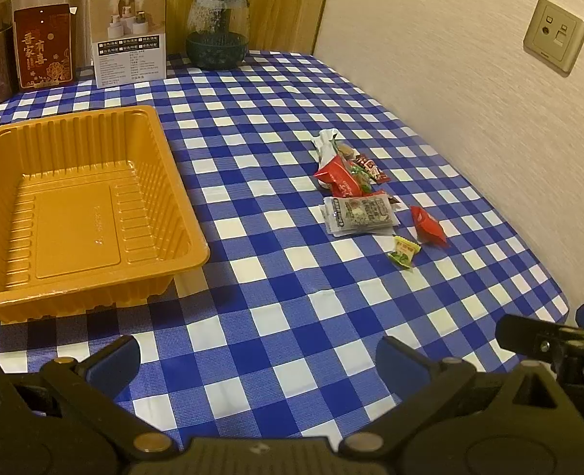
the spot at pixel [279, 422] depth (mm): 235
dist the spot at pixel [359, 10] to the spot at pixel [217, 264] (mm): 655
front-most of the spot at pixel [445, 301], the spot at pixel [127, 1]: spot at pixel [445, 301]
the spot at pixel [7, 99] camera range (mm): 471
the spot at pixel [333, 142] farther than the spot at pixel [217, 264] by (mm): 148
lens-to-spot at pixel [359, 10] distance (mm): 663
